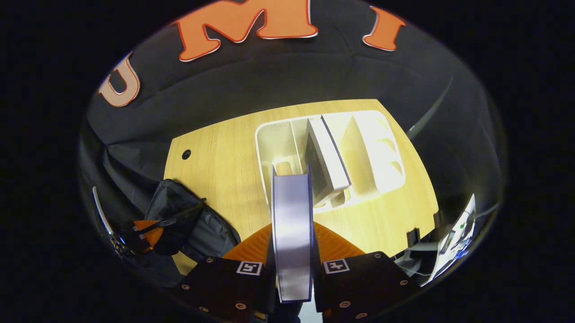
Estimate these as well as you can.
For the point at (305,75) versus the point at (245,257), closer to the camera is the point at (245,257).
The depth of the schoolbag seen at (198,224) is 0.382 m.
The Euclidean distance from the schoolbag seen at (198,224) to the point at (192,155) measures 0.338 m.
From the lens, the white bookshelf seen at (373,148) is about 0.320 m away.
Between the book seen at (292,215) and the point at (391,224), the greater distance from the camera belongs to the point at (391,224).
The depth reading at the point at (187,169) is 0.506 m.
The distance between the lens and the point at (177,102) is 0.357 m.
